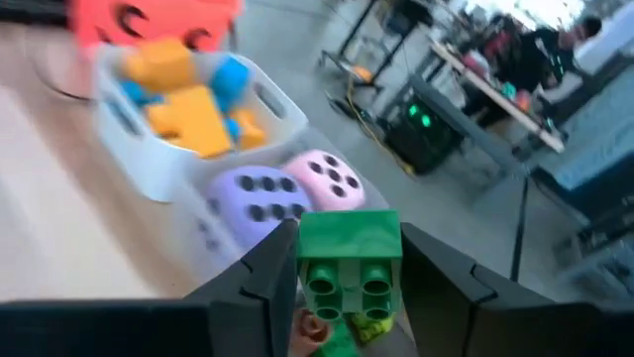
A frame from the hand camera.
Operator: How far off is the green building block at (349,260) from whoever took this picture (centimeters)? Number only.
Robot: 9.7
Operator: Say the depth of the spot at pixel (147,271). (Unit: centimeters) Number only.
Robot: 26.1
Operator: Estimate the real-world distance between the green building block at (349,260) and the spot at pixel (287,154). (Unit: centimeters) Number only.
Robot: 29.8
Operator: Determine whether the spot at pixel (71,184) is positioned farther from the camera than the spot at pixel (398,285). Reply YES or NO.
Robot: YES
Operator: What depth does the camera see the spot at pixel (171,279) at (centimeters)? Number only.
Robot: 26.7
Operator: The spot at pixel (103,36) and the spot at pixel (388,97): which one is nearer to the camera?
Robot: spot at pixel (103,36)
